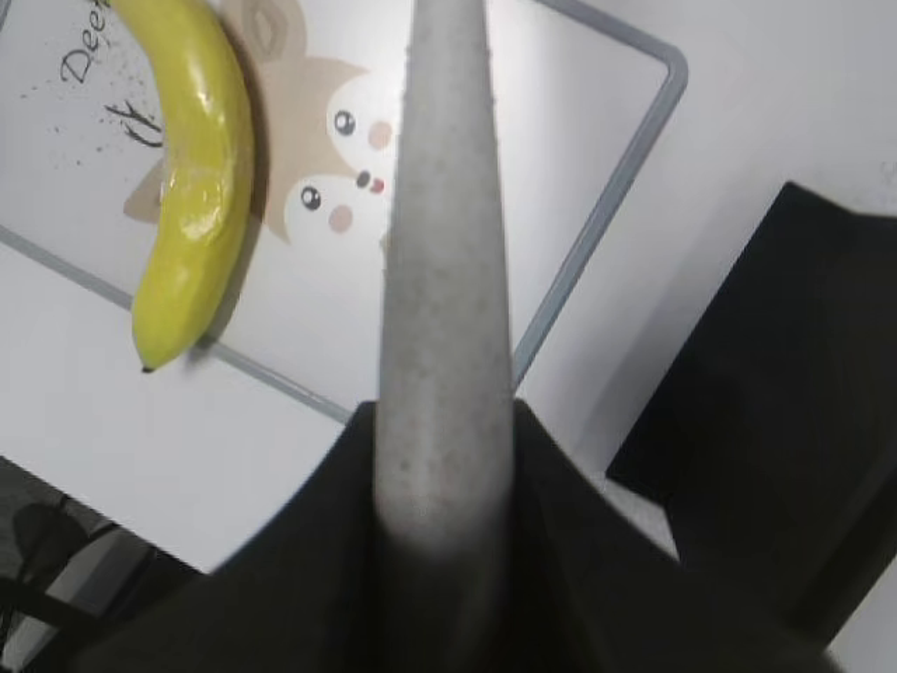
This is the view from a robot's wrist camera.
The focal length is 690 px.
* **end effector approach distance the board @ (615,168) (centimetres):** 19.4
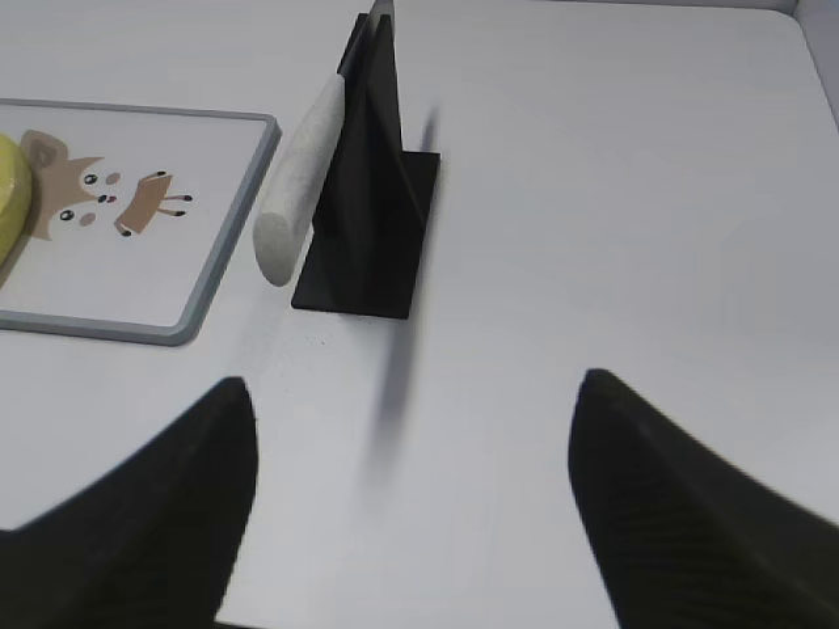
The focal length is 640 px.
* **end effector approach distance the knife handle @ (295,184) (centimetres):** 18.1
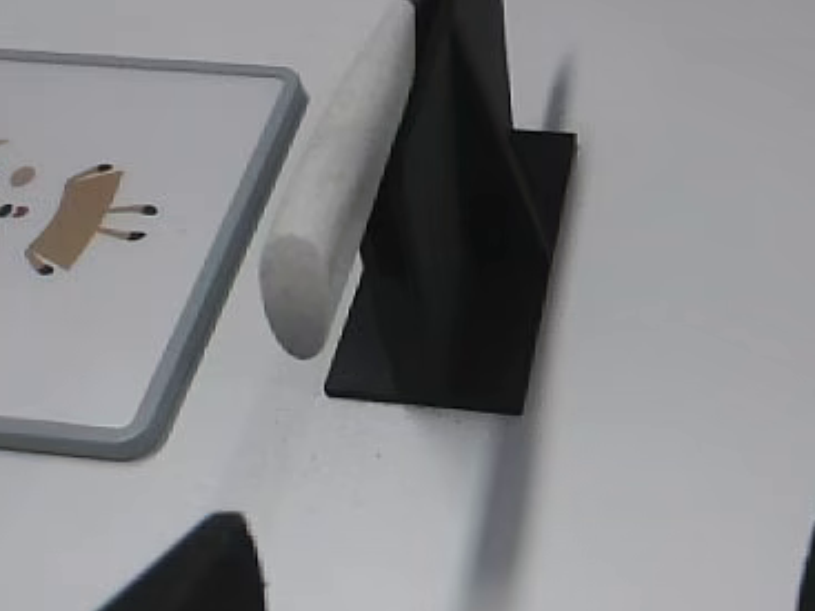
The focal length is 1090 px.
* **end effector approach distance the stand @ (465,207) (centimetres):** 30.5
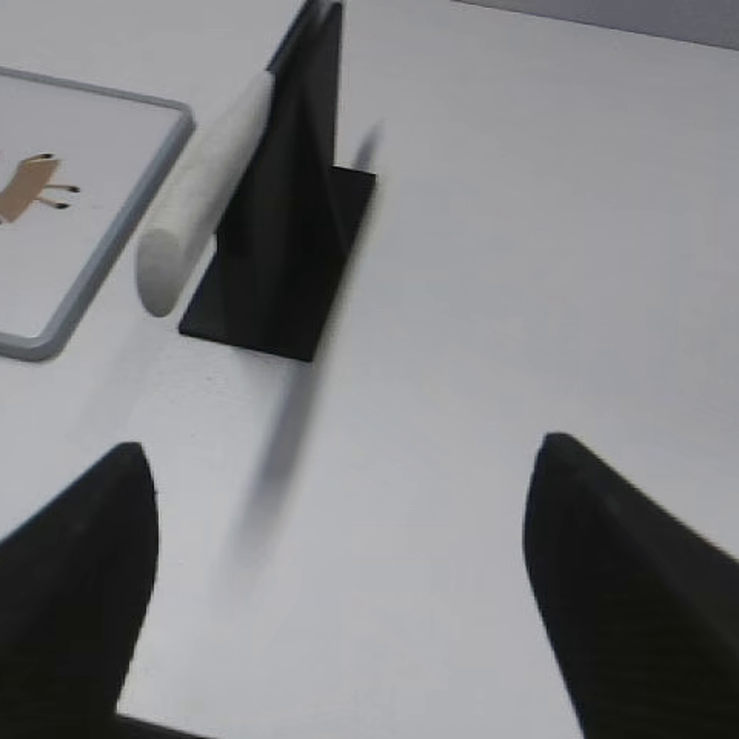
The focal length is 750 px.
* **end effector approach distance the knife @ (200,187) (centimetres):** 18.3
